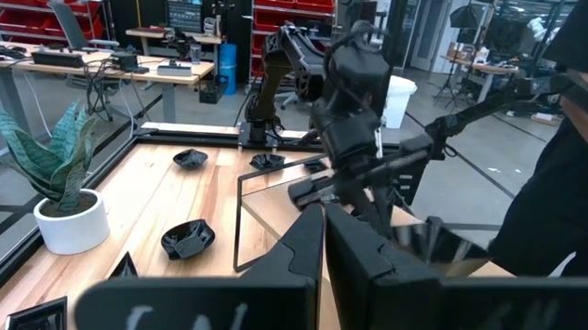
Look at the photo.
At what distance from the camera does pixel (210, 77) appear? 243.8 cm.
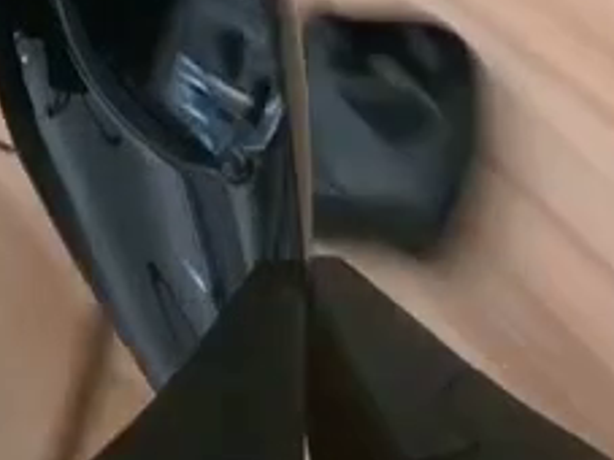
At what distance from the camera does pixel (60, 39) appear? 11.7 cm.
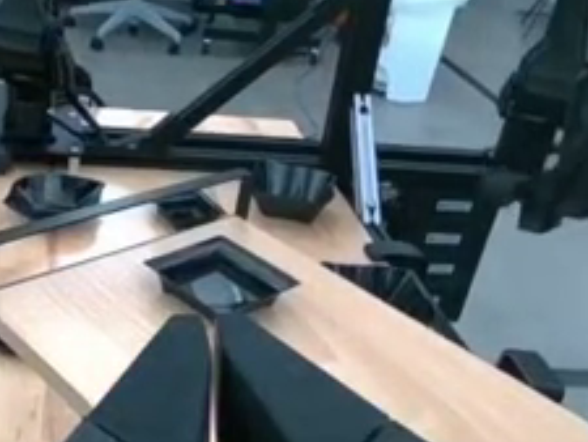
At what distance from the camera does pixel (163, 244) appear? 50.4 cm.
